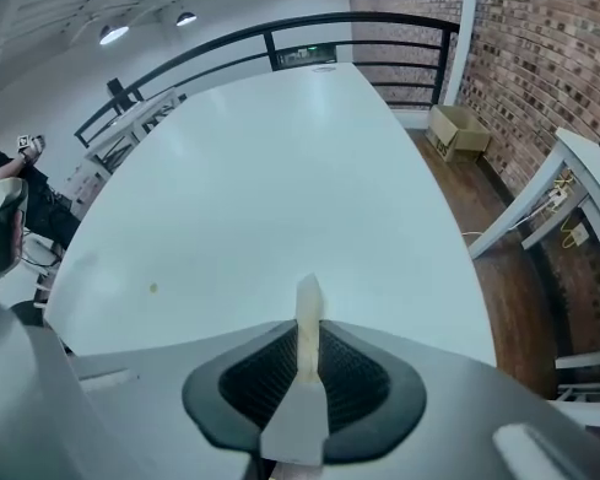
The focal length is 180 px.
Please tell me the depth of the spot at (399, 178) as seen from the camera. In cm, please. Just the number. 14.8
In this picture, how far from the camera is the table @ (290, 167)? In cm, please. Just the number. 18.2
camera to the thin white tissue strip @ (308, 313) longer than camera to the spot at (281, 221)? No
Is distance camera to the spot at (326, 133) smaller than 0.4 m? Yes
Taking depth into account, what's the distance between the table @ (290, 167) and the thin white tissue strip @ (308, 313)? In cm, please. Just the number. 14.1
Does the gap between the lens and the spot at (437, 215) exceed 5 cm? Yes
